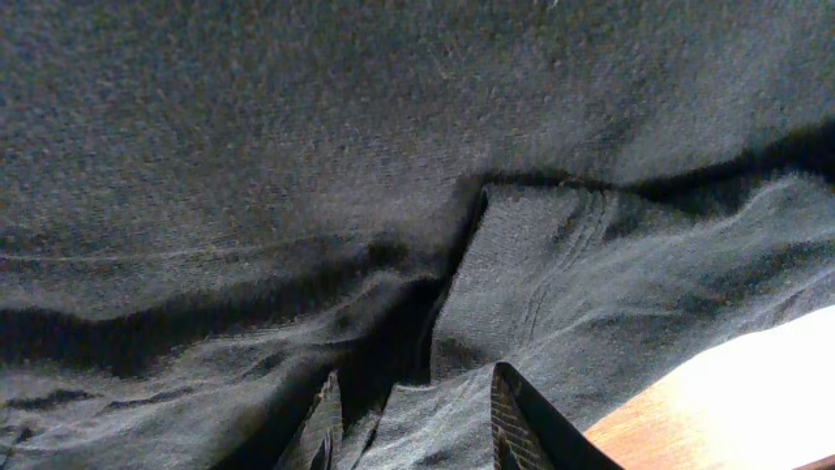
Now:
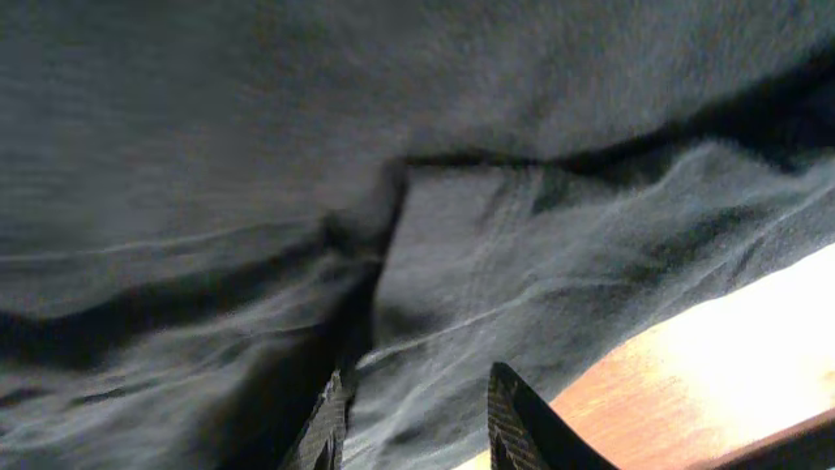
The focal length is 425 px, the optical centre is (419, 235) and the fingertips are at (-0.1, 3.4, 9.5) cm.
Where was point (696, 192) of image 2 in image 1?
[766, 225]
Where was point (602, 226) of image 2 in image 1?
[662, 255]
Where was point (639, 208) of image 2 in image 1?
[703, 238]
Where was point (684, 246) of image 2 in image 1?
[745, 279]
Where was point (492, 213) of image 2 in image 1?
[564, 237]
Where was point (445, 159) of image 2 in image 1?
[522, 180]
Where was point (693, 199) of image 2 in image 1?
[762, 232]
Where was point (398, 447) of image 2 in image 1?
[427, 467]
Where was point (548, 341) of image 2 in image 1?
[592, 370]
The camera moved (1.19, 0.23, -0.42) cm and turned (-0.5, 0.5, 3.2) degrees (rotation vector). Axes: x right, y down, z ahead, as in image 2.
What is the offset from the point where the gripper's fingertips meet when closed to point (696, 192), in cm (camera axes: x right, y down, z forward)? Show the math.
Match in image 1: (766, 225)
Lens distortion: small
Corrected for the turn = (766, 225) rotated by (0.5, -0.5, -3.2) degrees = (759, 202)
Shift in x = 759 - 696 = 63 px
Pixels from centre = 759 - 419 = 340 px
Depth = (focal length * move right - pixels from centre * move ahead) / shift = (425 * 1.19 - 340 * (-0.42)) / 63 = (505.75 - (-142.8)) / 63 = 648.55 / 63 = 10.3 cm
Right of the camera = (x - centre x) * depth / focal length = (696 - 419) * 10.3 / 425 = 6.7 cm
Down from the camera = (y - centre y) * depth / focal length = (192 - 235) * 10.3 / 425 = -1.0 cm
From the fingertips = (right, down, depth) - fingertips = (6.7, -1.0, 10.3) - (-0.1, 3.4, 9.5) = (6.8, -4.4, 0.8) cm
Between the fingers? no
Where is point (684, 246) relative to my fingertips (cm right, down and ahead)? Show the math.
Match in image 1: (745, 279)
Lens distortion: small
Corrected for the turn = (745, 279) rotated by (0.5, -0.5, -3.2) degrees = (741, 257)
Shift in x = 741 - 684 = 57 px
Pixels from centre = 741 - 419 = 322 px
Depth = (focal length * move right - pixels from centre * move ahead) / shift = (425 * 1.19 - 322 * (-0.42)) / 57 = (505.75 - (-135.24)) / 57 = 640.99 / 57 = 11.2 cm
Right of the camera = (x - centre x) * depth / focal length = (684 - 419) * 11.2 / 425 = 7.0 cm
Down from the camera = (y - centre y) * depth / focal length = (246 - 235) * 11.2 / 425 = 0.3 cm
From the fingertips = (right, down, depth) - fingertips = (7.0, 0.3, 11.2) - (-0.1, 3.4, 9.5) = (7.1, -3.1, 1.7) cm
Between the fingers? no
